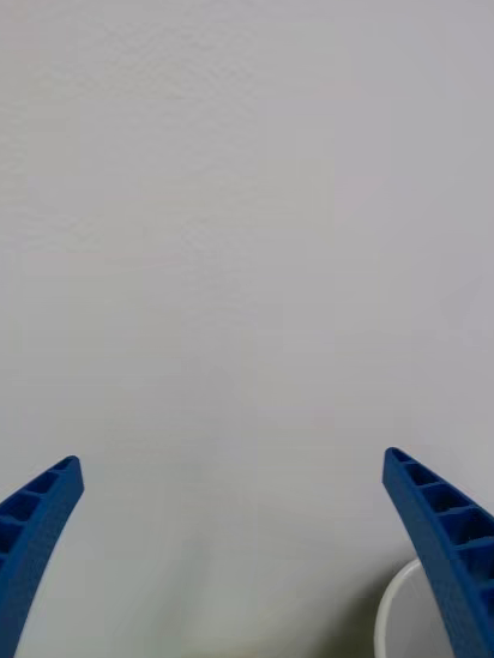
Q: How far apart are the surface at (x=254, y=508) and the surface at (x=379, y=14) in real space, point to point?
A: 0.273 m
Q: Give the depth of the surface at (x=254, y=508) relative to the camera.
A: 0.264 m
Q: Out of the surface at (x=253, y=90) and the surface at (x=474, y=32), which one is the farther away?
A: The surface at (x=474, y=32)
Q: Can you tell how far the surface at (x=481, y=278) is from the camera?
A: 0.307 m
